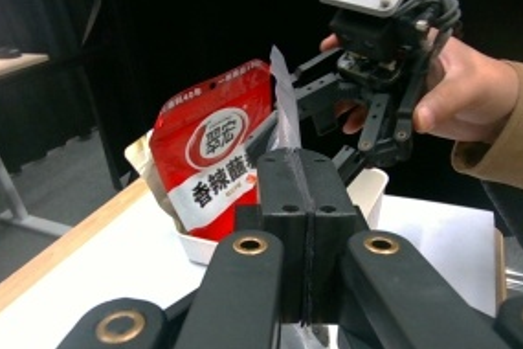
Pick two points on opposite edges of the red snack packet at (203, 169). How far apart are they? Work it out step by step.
Real span ≈ 17.7 cm
Edges: (193, 234), (218, 77)
Span in the image = √((218 - 193)² + (234 - 77)²) = 159 px
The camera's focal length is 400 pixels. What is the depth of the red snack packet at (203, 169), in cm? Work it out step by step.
Distance = focal length × real span / span in the image = 400 × 17.7 / 159 = 44.5 cm
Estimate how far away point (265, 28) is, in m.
1.059
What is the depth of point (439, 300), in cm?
6.2
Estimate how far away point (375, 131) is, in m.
0.253
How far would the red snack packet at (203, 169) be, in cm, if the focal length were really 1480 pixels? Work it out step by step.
Distance = focal length × real span / span in the image = 1480 × 17.7 / 159 = 164.8 cm
